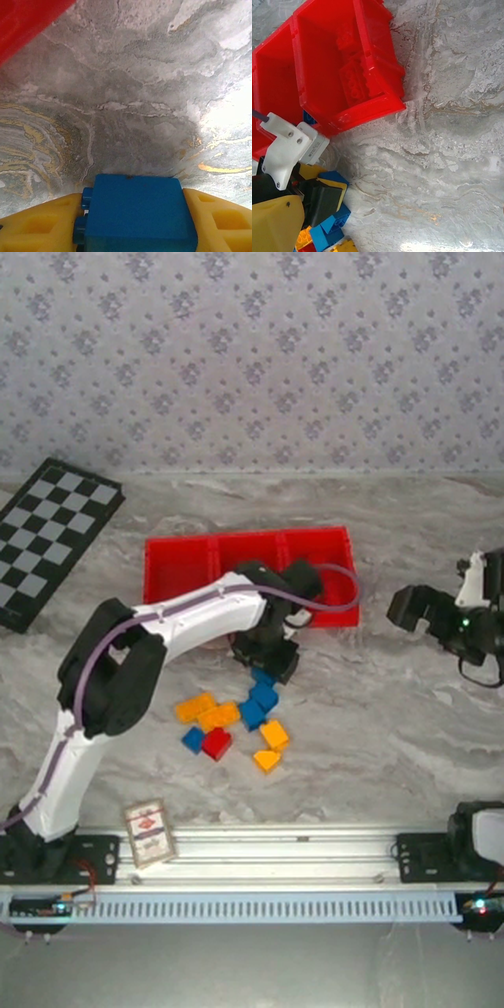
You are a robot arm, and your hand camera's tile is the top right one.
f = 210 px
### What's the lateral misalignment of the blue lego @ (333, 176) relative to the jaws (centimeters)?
left: 11.0 cm

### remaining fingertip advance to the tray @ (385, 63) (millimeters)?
around 173 mm

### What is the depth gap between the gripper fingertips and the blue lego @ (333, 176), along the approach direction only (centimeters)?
around 19.5 cm

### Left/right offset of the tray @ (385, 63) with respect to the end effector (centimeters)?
left: 1.9 cm

